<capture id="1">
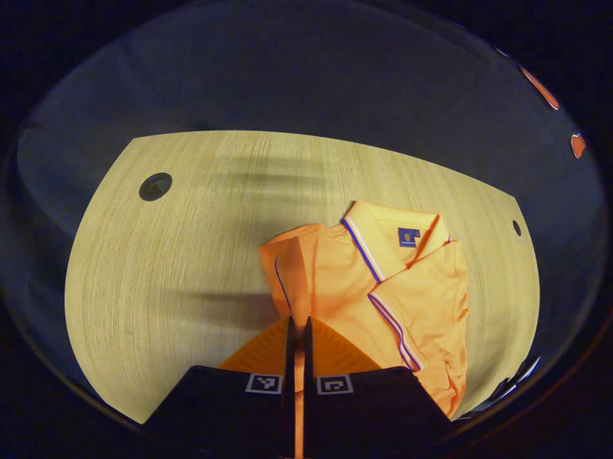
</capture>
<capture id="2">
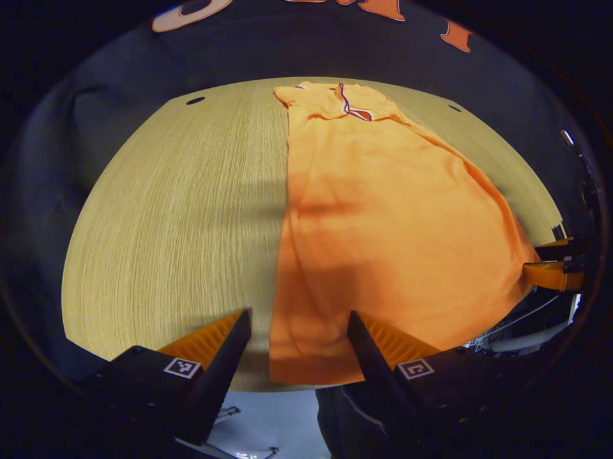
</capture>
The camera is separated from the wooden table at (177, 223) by 181 mm.
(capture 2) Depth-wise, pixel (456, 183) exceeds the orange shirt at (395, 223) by 31 mm.
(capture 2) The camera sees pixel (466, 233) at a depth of 178 mm.
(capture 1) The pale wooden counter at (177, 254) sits 199 mm from the camera.
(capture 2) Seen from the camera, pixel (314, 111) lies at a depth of 289 mm.
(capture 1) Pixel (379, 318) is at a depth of 195 mm.
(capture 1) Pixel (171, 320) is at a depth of 164 mm.
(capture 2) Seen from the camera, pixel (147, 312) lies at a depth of 130 mm.
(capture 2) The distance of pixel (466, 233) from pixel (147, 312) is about 338 mm.
